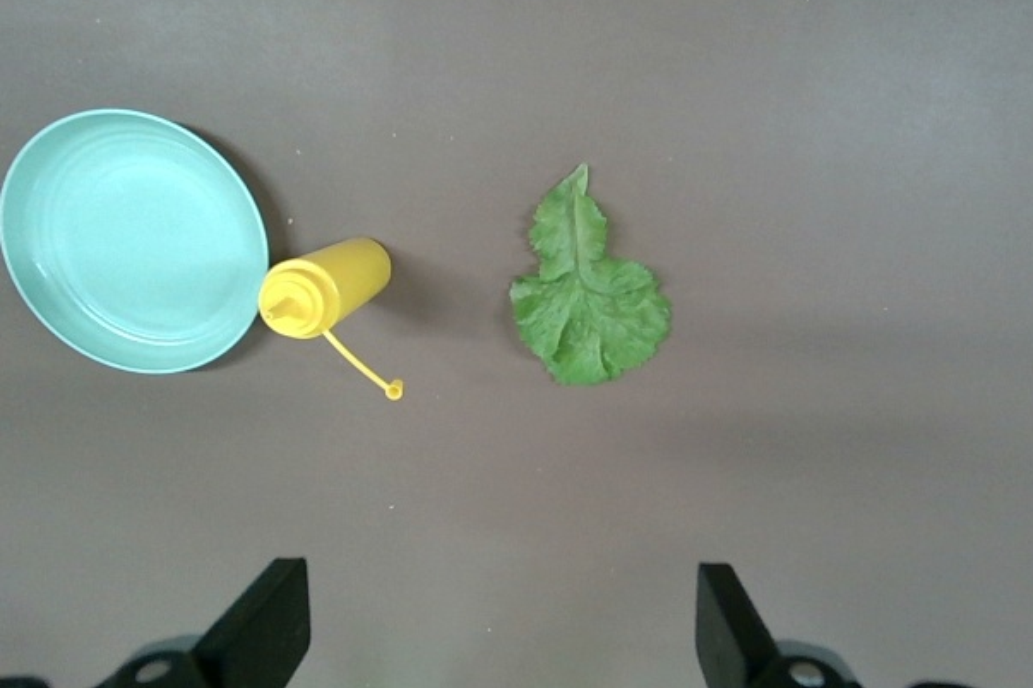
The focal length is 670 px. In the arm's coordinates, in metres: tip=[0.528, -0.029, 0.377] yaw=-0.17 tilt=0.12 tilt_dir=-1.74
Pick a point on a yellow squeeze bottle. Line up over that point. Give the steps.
Yellow squeeze bottle: at (310, 291)
Where the gripper would land: (533, 302)
Gap right in the picture ≈ -0.124 m
Gap up in the picture ≈ 0.033 m
Picture right, in the arm's axes = (cos(yaw), sin(yaw)) = (cos(-0.17), sin(-0.17)) = (0.986, -0.169)
Picture up, in the arm's axes = (-sin(yaw), cos(yaw)) = (0.169, 0.986)
Move = gap right · picture right + gap up · picture up = -0.124 · (0.986, -0.169) + 0.033 · (0.169, 0.986) = (-0.117, 0.053) m
New position = tip + move = (0.528, -0.029) + (-0.117, 0.053) = (0.411, 0.024) m
Distance to move = √((-0.117)² + 0.053²) = 0.128 m
Lined up before moving (within 0.02 m)? 0.128 ≥ 0.02, so no
